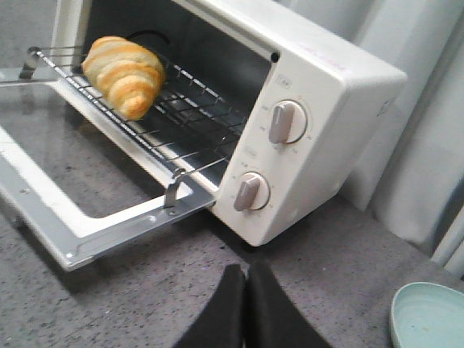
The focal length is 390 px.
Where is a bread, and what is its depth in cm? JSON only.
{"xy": [121, 68], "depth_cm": 40.0}
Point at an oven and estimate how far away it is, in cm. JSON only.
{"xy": [257, 128], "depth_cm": 35.8}
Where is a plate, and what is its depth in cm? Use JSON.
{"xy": [449, 338], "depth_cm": 42.6}
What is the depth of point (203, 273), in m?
0.370
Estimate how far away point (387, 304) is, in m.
0.441
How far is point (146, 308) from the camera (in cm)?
31.4
